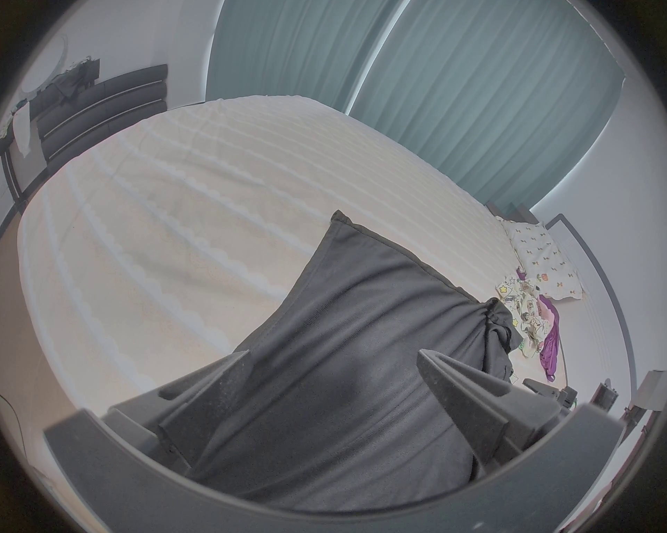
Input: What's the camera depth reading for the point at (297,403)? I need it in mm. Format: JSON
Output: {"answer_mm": 137}
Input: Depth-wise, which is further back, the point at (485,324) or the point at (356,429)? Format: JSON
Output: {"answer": "point at (485,324)"}
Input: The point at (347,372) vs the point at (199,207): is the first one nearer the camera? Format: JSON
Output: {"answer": true}
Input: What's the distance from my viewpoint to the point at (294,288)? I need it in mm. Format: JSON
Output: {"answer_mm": 203}
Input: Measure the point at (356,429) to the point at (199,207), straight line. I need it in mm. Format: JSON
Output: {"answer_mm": 328}
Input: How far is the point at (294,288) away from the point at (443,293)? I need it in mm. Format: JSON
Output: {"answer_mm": 260}
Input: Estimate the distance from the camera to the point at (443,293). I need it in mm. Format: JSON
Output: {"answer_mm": 295}
